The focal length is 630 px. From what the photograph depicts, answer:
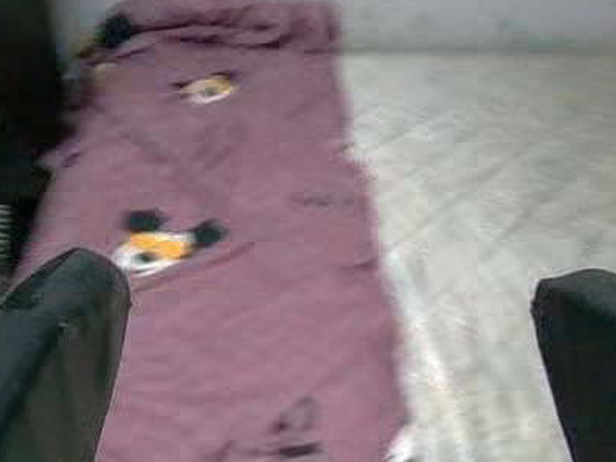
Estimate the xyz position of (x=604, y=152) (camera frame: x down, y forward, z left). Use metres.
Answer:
(-0.126, 1.054, -0.479)

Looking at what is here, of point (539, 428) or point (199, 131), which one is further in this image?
point (199, 131)

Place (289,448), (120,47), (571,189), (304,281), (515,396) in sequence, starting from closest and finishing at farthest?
(289,448)
(515,396)
(304,281)
(571,189)
(120,47)

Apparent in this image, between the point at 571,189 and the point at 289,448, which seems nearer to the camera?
the point at 289,448

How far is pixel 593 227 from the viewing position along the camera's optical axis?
862mm

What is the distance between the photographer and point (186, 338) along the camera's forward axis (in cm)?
63.4

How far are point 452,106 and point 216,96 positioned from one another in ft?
1.431

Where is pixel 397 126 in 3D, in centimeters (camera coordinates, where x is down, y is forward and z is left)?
(-18.0, 111.0, -15.4)

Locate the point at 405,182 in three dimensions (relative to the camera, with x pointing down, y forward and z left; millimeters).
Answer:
(-72, 946, -143)

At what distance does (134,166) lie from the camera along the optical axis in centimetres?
91.8

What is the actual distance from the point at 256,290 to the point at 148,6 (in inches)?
32.41

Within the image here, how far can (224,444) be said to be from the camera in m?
0.516

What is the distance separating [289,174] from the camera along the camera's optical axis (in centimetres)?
90.4

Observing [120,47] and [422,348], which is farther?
[120,47]

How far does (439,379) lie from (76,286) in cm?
57.8

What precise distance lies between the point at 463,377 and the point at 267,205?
0.350 metres

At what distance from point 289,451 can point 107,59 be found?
3.300 feet

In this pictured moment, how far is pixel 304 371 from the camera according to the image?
0.590 meters

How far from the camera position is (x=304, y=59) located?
1.261 m

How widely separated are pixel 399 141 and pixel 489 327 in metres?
0.453

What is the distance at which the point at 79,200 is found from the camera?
0.851 metres

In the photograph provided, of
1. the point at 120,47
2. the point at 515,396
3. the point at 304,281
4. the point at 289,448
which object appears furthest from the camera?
the point at 120,47

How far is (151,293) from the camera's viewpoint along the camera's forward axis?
0.692 metres
